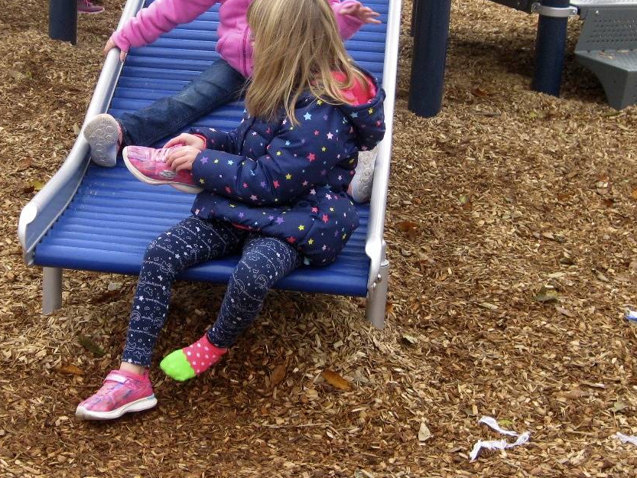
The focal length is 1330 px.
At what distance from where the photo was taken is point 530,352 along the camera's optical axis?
14.0ft

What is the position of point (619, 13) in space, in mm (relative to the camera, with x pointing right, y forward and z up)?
(1578, 6996, 1184)

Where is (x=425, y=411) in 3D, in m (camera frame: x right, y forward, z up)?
(0.31, 3.88, -0.49)

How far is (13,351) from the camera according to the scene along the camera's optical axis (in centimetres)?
399

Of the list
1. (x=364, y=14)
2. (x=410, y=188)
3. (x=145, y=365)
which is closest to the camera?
(x=145, y=365)

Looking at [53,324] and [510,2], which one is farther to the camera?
[510,2]

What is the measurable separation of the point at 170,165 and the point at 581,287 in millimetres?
1678

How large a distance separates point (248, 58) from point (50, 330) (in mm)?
1350

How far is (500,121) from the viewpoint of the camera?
646 cm

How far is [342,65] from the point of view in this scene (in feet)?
12.8

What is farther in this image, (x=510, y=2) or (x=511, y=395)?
(x=510, y=2)

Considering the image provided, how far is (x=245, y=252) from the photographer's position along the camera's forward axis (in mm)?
3745

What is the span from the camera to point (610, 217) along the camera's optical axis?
17.8 feet

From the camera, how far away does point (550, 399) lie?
4015 mm

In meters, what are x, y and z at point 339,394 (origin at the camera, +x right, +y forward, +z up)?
(0.06, 3.87, -0.45)

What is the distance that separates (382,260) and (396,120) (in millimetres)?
2515

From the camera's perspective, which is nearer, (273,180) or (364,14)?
(273,180)

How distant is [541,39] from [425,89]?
98 cm

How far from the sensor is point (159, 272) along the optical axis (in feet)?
12.2

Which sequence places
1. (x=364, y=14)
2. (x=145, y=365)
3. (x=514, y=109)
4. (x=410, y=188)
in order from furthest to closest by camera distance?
(x=514, y=109) > (x=410, y=188) > (x=364, y=14) > (x=145, y=365)

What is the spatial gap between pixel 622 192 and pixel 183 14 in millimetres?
2091

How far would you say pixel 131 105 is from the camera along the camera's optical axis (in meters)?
4.86

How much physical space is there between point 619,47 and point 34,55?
3070 millimetres
